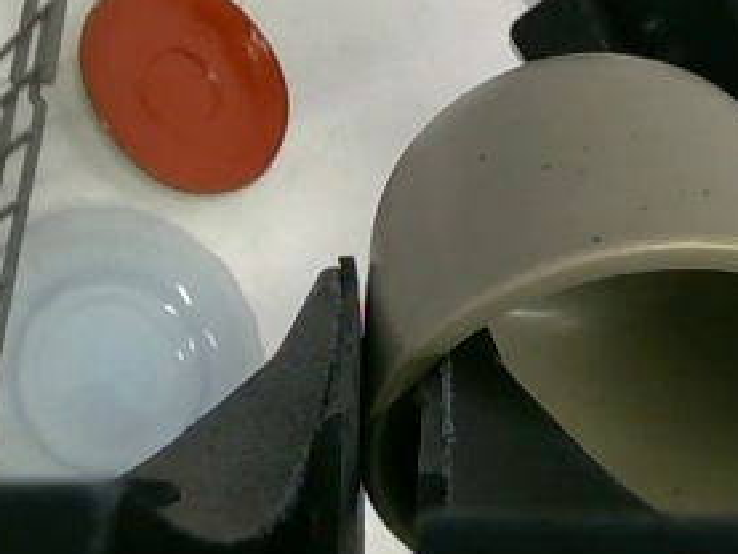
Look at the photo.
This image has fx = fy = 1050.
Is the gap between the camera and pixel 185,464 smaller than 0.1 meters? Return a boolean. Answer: True
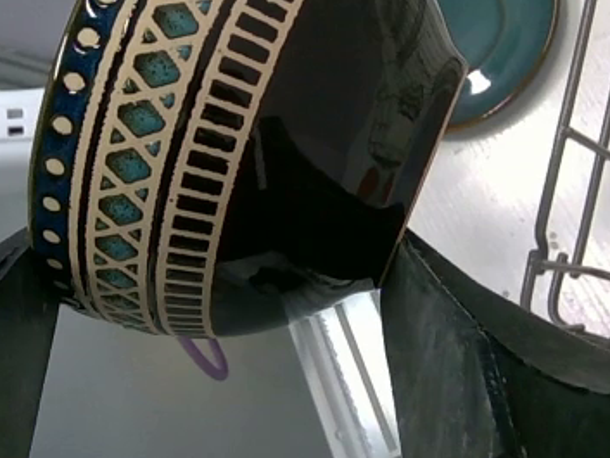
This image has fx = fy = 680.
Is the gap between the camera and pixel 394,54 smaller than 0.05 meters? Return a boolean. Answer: False
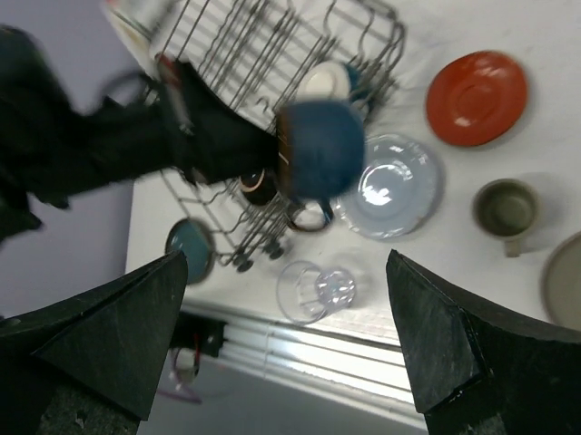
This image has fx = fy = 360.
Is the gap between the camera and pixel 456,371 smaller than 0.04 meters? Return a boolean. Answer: False
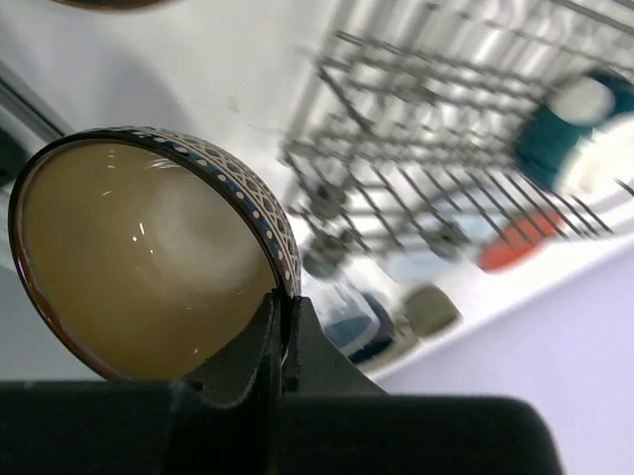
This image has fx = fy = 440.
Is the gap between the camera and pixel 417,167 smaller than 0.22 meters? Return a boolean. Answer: False
